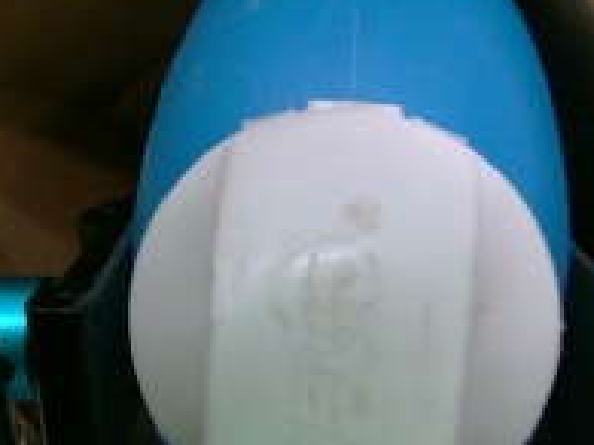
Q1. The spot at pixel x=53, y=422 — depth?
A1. 0.078 m.

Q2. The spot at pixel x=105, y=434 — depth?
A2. 0.081 m.

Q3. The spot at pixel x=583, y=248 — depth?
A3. 0.092 m.

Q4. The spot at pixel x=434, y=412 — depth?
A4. 0.064 m.

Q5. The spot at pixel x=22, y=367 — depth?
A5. 0.078 m.

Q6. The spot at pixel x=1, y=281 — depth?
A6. 0.081 m.

